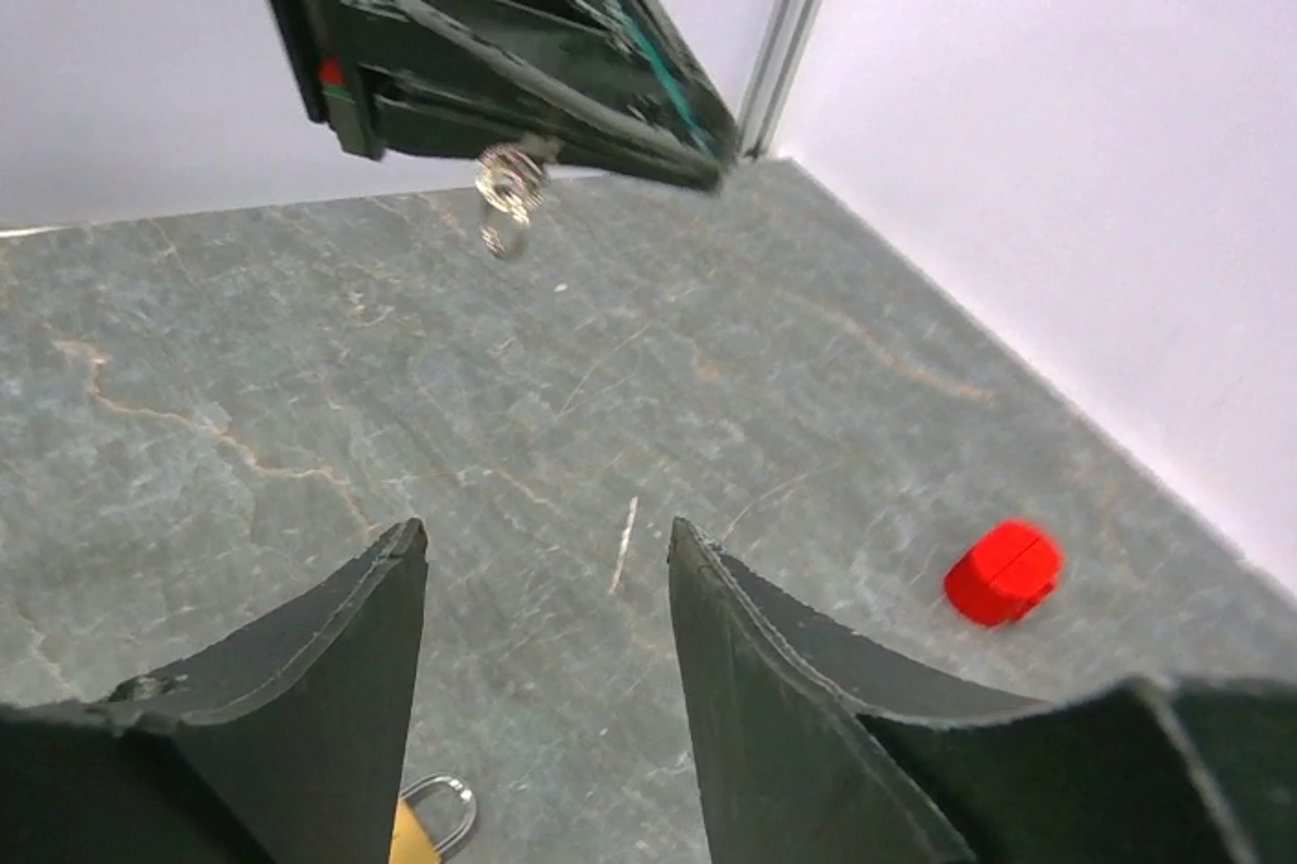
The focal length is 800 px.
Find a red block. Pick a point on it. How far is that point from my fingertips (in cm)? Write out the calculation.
Where the fingertips would meet: at (548, 536), depth ≈ 14.9 cm
Red block: at (1001, 573), depth ≈ 42.6 cm
Ahead = object depth - fingertip depth = 42.6 - 14.9 = 27.7 cm
Right of the fingertips ≈ 24.2 cm
Down from the fingertips ≈ 5.2 cm
Distance = sqrt(ahead^2 + right^2 + down^2) = sqrt(27.7^2 + 24.2^2 + 5.2^2) = 37.1 cm
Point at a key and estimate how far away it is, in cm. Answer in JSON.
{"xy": [507, 192], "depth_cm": 16.7}
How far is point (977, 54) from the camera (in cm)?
61.4
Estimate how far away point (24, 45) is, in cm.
53.0
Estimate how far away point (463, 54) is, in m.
0.154
